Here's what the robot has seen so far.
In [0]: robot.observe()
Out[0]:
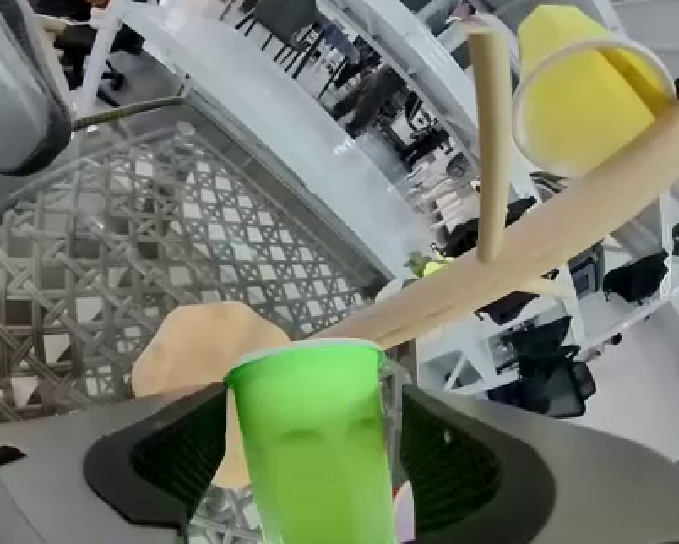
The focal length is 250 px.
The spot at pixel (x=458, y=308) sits 93 mm from the camera.
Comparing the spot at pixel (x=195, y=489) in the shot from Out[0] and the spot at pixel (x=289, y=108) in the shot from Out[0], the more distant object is the spot at pixel (x=289, y=108) in the shot from Out[0].
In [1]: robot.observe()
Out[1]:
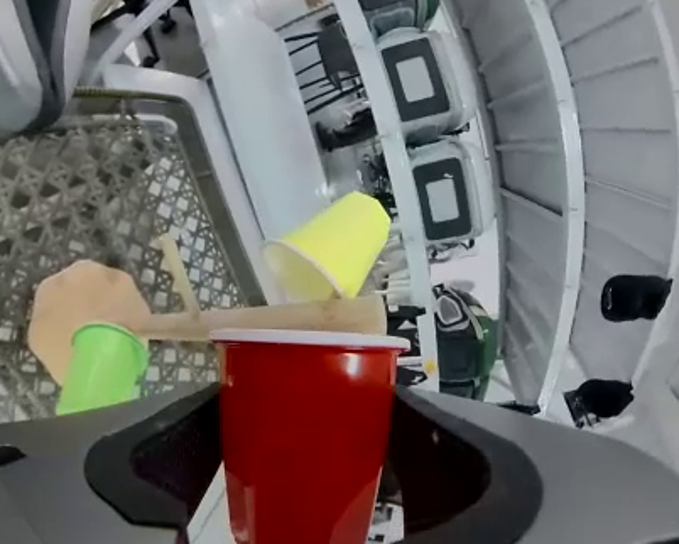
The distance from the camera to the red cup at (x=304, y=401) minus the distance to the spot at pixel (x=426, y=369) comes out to -731 mm.
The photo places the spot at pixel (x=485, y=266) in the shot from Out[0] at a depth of 86 mm.
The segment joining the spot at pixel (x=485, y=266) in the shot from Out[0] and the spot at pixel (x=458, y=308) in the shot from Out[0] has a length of 19 mm.
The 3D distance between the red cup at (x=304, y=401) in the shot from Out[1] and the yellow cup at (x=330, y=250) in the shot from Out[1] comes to 92 mm.
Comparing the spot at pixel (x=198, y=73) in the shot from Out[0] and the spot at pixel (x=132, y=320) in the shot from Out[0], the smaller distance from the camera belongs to the spot at pixel (x=132, y=320) in the shot from Out[0].
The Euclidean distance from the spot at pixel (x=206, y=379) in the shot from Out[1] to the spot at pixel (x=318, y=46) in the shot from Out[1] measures 2213 mm.
